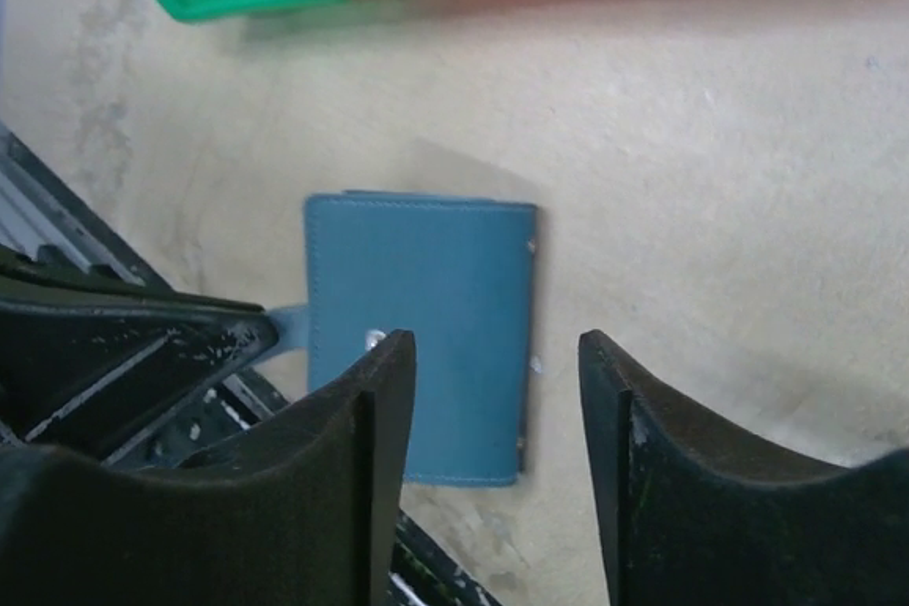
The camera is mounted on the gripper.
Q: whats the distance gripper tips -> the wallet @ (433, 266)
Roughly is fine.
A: 7cm from the fingertips.
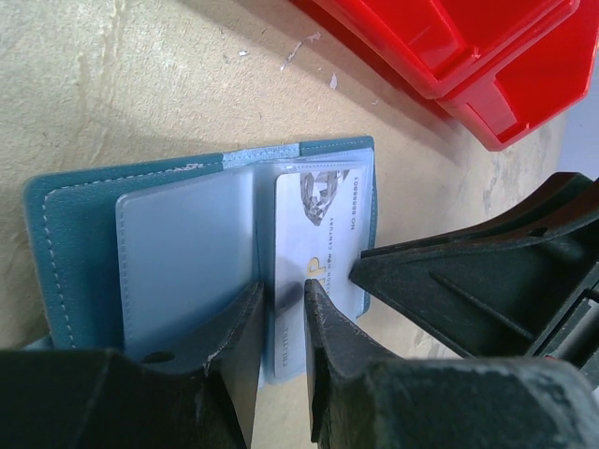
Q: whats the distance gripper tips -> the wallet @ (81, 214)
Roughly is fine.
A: 8cm from the fingertips.
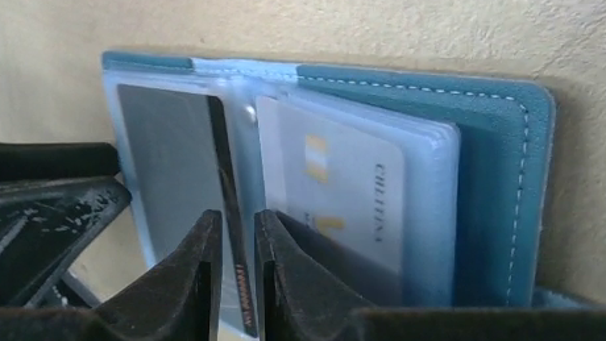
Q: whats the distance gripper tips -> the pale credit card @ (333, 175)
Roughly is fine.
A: 4cm from the fingertips.
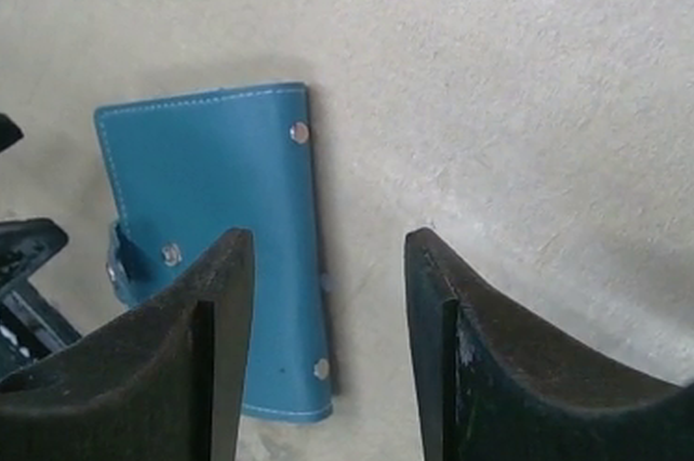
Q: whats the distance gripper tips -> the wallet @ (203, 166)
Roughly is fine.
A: 9cm from the fingertips.
